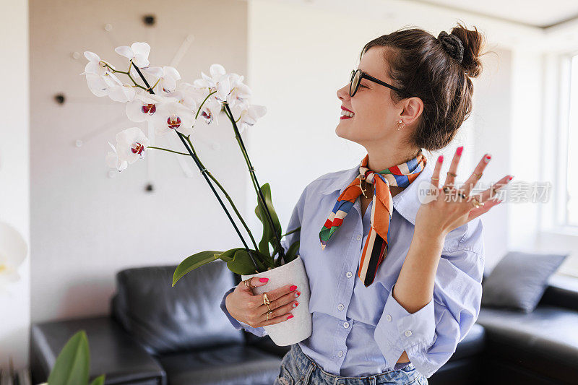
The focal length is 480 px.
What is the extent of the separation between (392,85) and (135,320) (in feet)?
7.67

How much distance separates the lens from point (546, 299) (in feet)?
12.6

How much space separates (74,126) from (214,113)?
7.30 ft

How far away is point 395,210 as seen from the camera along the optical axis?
1.15m

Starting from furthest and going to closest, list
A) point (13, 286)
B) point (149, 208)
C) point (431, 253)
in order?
1. point (149, 208)
2. point (13, 286)
3. point (431, 253)

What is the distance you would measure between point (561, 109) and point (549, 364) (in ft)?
10.4

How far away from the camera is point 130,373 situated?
91.0 inches

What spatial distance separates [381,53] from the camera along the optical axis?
1.19 m

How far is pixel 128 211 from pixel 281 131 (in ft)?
4.19

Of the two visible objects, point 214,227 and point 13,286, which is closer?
point 13,286

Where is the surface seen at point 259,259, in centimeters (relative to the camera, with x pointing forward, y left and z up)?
(122, 7, -17)

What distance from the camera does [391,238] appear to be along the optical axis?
1.13 meters

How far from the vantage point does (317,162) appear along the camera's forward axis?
3.91m

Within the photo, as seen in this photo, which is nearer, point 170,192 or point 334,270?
point 334,270

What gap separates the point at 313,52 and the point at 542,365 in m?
2.73

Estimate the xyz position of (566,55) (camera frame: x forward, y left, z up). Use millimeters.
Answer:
(5094, -2917, 1445)

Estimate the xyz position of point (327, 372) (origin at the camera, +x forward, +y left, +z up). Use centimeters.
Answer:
(115, -9, -43)

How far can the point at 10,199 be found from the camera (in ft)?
9.24

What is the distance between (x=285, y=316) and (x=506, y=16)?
4149 mm

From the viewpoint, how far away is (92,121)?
307cm

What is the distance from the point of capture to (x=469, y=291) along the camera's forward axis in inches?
42.1

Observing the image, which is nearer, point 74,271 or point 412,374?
point 412,374

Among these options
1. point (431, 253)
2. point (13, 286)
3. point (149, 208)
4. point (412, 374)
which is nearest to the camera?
point (431, 253)
